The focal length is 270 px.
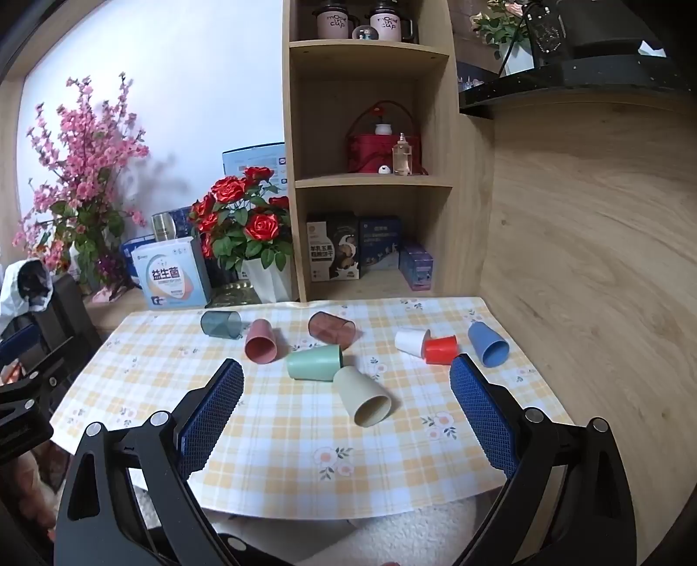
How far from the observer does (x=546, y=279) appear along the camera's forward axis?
44.3 cm

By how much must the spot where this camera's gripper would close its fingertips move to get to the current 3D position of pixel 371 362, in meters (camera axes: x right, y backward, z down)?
(0.057, -0.410, 0.114)

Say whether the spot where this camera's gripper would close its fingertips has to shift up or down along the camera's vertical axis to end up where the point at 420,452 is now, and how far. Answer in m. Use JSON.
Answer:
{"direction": "down", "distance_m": 0.212}

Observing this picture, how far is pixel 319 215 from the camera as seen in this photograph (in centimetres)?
90.3

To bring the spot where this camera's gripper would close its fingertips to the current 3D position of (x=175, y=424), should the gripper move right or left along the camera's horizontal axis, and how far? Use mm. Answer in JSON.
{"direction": "left", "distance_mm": 54}

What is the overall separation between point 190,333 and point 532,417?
748 millimetres

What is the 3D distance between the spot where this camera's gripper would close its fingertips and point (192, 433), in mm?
80

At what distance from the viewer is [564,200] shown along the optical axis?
355 millimetres

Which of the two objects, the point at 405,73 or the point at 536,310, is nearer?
the point at 536,310

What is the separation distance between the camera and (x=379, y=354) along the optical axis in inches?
22.11

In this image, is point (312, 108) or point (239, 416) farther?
point (312, 108)

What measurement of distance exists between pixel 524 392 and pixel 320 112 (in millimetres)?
983

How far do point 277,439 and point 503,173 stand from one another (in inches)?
29.64

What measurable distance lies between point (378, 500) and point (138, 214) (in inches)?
45.62

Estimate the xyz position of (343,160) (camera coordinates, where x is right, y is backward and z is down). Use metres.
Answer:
(0.002, -0.852, -0.445)

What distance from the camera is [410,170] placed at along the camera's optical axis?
26.15 inches

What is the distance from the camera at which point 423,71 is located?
1.898ft

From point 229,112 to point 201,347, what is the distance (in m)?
0.82

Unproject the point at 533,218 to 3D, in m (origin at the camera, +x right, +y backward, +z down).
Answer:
(0.411, -0.463, -0.153)

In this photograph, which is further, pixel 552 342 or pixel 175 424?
pixel 552 342

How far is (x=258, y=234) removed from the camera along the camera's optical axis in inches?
22.61

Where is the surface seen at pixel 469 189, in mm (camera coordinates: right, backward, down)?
(327, -608, -260)

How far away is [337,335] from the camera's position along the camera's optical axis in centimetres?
56.2

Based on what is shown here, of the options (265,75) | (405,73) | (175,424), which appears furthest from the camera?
(265,75)

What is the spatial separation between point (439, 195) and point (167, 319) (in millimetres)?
885

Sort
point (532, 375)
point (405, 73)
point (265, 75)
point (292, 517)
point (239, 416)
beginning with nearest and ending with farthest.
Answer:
point (292, 517), point (239, 416), point (532, 375), point (405, 73), point (265, 75)

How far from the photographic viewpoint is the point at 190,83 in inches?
26.77
